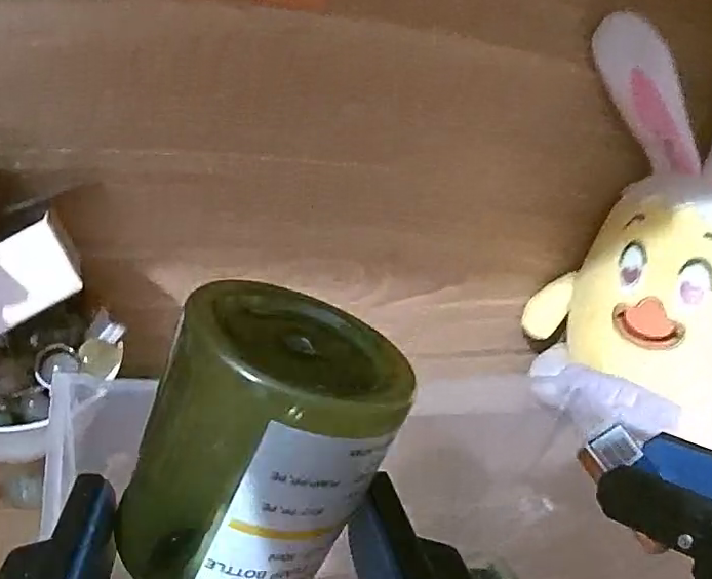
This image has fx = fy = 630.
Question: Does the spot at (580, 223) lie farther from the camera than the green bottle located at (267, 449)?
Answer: Yes

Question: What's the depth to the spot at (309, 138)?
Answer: Approximately 12.7 inches

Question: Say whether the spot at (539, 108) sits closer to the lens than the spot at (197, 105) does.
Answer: No

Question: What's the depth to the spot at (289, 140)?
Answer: Approximately 12.5 inches

